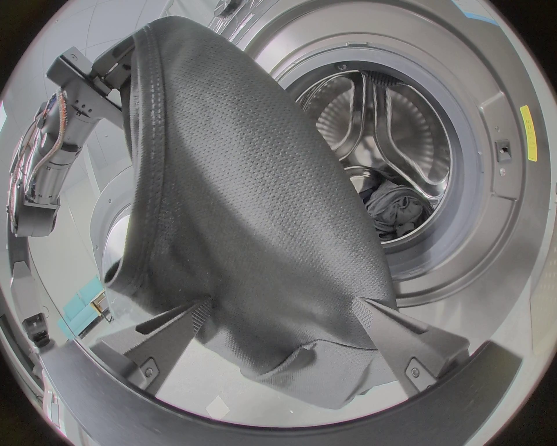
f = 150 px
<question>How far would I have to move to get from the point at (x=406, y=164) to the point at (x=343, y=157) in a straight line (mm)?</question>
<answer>179 millimeters</answer>
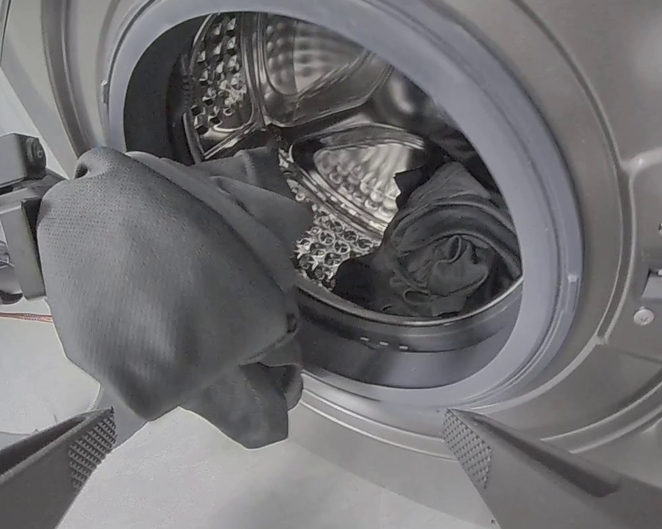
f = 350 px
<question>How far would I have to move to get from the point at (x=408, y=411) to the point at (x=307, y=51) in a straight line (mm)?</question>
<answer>425 millimeters</answer>
